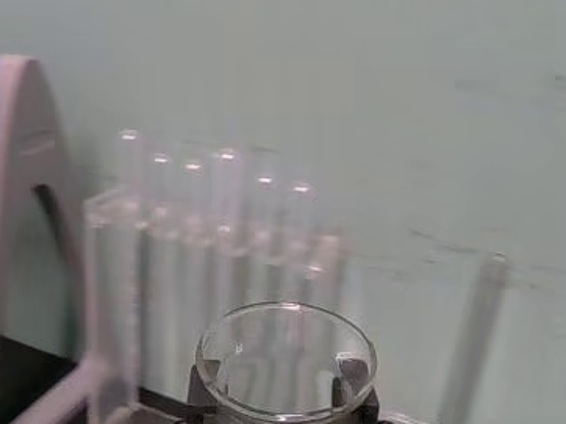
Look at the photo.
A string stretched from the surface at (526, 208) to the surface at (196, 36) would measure 9.0 in.
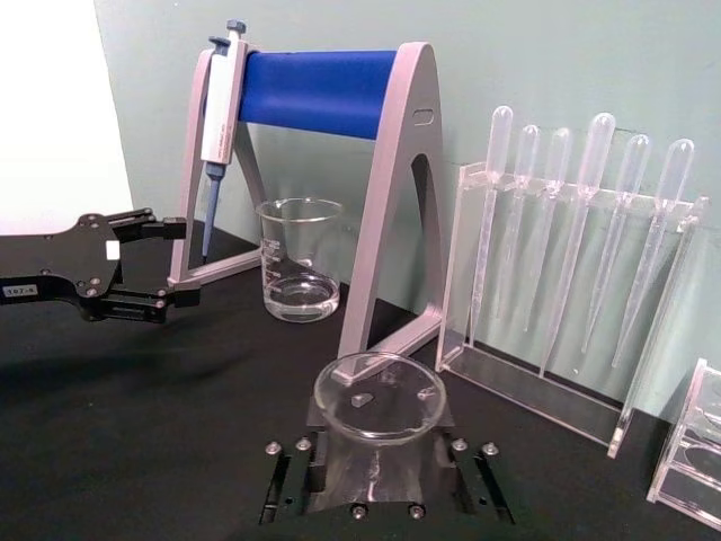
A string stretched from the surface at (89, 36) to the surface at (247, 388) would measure 33.1 in.
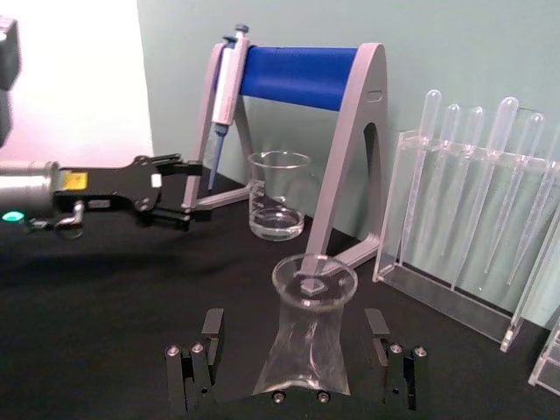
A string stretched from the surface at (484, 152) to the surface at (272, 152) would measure 12.2 in.
